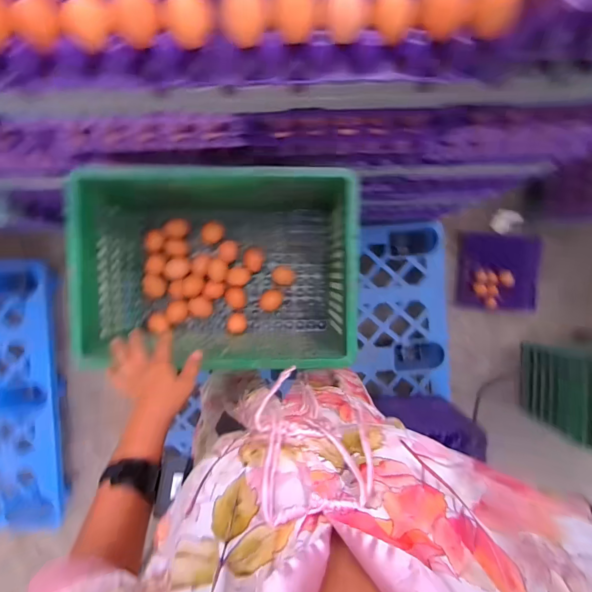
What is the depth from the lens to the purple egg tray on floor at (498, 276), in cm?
143.2
